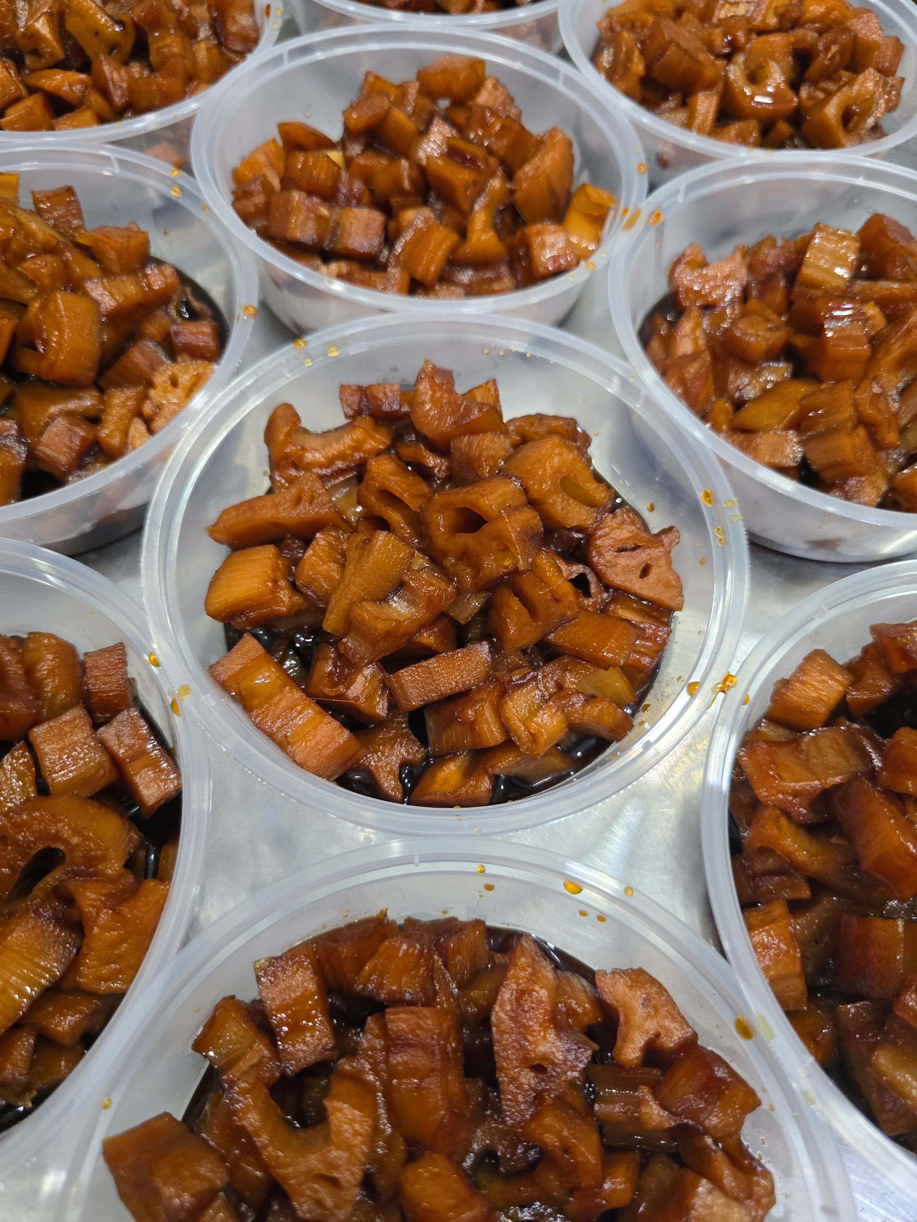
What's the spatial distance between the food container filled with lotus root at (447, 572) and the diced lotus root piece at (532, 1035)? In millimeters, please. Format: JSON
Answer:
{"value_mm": 100}
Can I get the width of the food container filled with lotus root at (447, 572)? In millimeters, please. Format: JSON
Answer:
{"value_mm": 142}
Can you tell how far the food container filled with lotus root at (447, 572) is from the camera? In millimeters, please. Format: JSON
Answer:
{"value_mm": 225}
